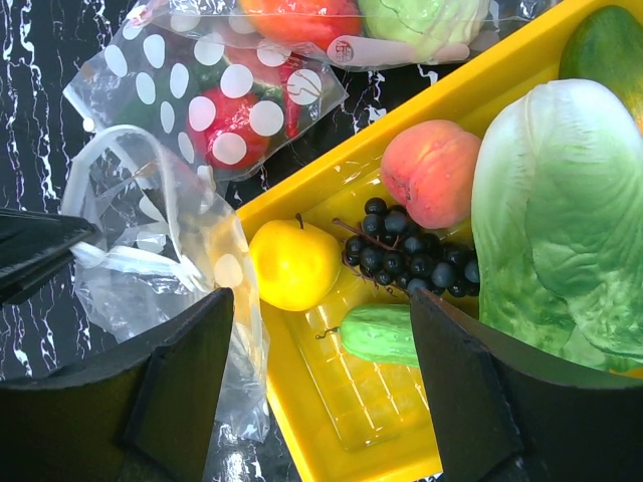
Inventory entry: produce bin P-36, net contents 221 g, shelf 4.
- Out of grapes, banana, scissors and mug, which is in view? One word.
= Grapes
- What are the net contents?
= 221 g
- distance camera the point at pixel (x=293, y=263)
Answer in cm. Digits only.
= 30.2
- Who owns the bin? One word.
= Unknown
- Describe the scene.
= A yellow bin holds a leafy green vegetable, a bunch of dark grapes, a peach-like fruit and other produce. Beside it, clear bags, some with white polka dots, lie on a black surface with white streaks. Black gripper parts reach in from the left and bottom edges.
